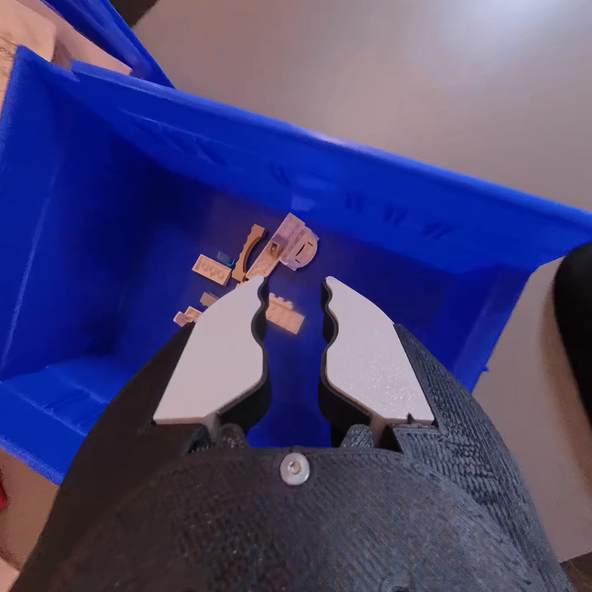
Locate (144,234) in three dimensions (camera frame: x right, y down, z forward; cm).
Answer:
(-14.2, -5.7, 23.5)

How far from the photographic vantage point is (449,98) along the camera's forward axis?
0.613 ft

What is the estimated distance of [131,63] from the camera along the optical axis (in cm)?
20.0

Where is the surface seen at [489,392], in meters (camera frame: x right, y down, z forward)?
(0.144, 0.073, 0.188)

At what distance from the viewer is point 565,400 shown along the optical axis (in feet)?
0.584

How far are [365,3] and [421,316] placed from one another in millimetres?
246

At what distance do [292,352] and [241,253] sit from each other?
0.094 meters

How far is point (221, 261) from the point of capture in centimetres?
22.0

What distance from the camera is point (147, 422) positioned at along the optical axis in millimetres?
61

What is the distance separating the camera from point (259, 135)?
0.384 feet

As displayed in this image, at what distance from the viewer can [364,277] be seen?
0.200 m

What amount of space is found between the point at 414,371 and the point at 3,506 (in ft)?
1.363

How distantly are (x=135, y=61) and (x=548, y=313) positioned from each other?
0.351 meters

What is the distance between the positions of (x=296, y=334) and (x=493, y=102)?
224mm

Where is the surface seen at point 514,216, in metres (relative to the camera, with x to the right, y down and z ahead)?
(0.086, -0.032, 0.100)

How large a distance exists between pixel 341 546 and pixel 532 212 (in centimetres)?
12.0

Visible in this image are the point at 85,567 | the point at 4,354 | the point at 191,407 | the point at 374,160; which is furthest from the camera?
the point at 4,354

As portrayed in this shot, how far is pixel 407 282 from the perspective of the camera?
0.194 metres

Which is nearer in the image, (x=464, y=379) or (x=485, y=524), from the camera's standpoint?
(x=485, y=524)

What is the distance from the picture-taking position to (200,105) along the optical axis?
0.374 feet

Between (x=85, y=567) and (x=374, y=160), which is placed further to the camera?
(x=374, y=160)

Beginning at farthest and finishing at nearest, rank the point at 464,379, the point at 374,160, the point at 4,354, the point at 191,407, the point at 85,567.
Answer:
the point at 4,354 > the point at 464,379 > the point at 374,160 > the point at 191,407 > the point at 85,567

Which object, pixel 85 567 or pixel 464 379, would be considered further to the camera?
pixel 464 379
